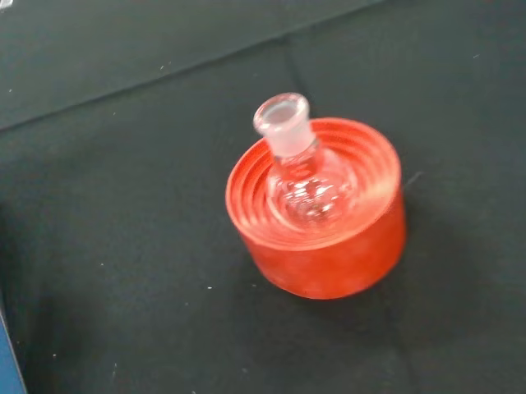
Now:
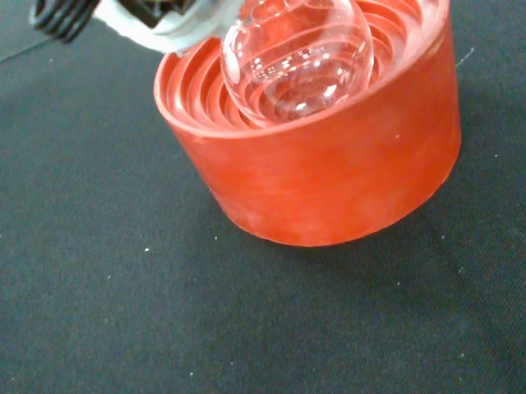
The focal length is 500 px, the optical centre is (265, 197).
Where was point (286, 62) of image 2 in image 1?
[306, 194]
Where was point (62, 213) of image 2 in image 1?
[146, 251]
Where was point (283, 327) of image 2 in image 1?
[295, 347]
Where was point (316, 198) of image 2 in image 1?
[318, 277]
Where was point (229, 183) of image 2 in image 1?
[269, 263]
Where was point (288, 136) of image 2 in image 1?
[308, 253]
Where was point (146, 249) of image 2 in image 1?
[209, 287]
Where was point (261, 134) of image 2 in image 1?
[293, 250]
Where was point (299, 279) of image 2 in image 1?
[305, 318]
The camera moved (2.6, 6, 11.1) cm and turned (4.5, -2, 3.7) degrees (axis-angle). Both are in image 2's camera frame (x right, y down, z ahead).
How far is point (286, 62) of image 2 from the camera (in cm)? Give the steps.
Same point in image 1: (306, 194)
Lens distortion: small
With the camera's turn undone = (306, 194) rotated by (-4.5, 2, -3.7) degrees = (325, 230)
Shift in y = 230 - 62 = 168 px
Pixels from centre = 230 - 197 = 33 px
Depth = (focal length * move down - pixels from centre * move ahead) / shift = (500 * 6 - 33 * 11.1) / 168 = (3000 - 366.3) / 168 = 2633.7 / 168 = 15.7 cm
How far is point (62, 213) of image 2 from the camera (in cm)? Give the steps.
Same point in image 1: (146, 251)
Lens distortion: small
With the camera's turn undone = (146, 251) rotated by (-4.5, 2, -3.7) degrees = (168, 298)
Shift in x = 168 - 62 = 106 px
Pixels from centre = 168 - 265 = -97 px
Depth = (focal length * move right - pixels from centre * move ahead) / shift = (500 * 2.6 - (-97) * 11.1) / 106 = (1300 - (-1076.7)) / 106 = 2376.7 / 106 = 22.4 cm
